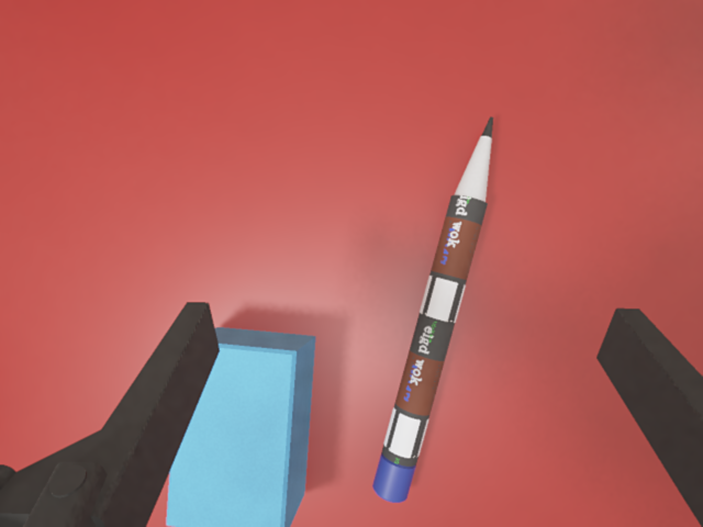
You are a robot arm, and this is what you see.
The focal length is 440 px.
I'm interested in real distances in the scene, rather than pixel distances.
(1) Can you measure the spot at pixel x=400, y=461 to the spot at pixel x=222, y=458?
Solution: 63mm
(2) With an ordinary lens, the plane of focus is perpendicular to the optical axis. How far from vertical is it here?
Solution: 83 deg
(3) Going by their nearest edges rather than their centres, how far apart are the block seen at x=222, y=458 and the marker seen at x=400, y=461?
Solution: 27mm
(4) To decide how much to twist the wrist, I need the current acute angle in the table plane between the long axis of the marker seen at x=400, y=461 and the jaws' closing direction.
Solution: 76 deg
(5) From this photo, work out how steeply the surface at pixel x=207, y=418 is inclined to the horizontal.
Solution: 0 deg
